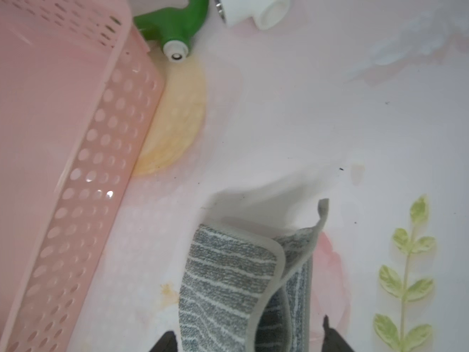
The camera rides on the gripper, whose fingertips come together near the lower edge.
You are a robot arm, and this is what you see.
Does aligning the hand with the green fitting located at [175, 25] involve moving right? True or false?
False.
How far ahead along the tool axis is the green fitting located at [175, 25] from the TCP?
Roughly 20.9 centimeters.
